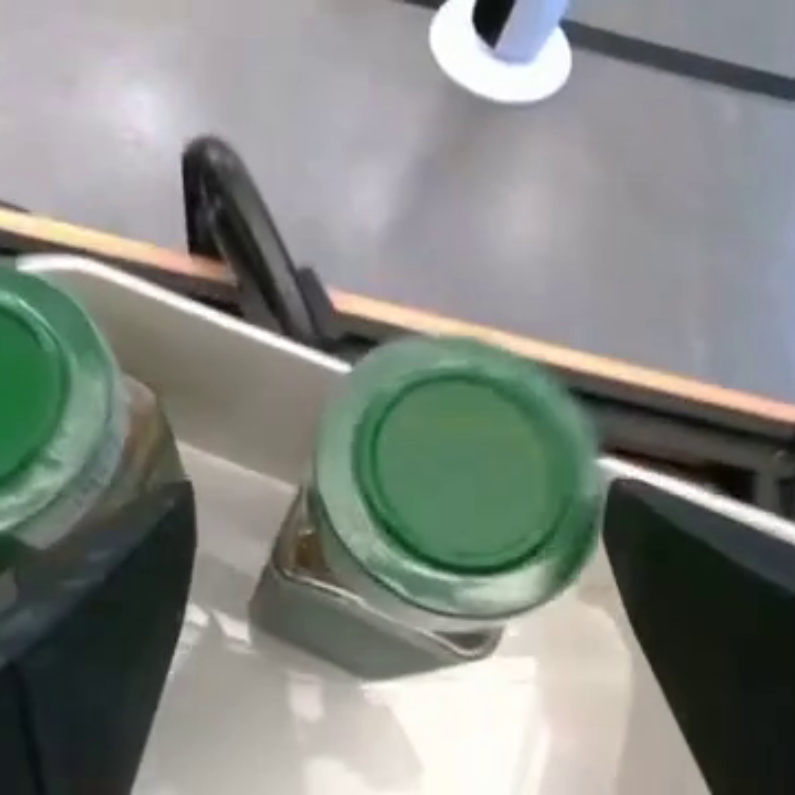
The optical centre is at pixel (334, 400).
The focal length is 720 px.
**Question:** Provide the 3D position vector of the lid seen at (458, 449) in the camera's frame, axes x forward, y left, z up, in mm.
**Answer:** [107, -19, -8]

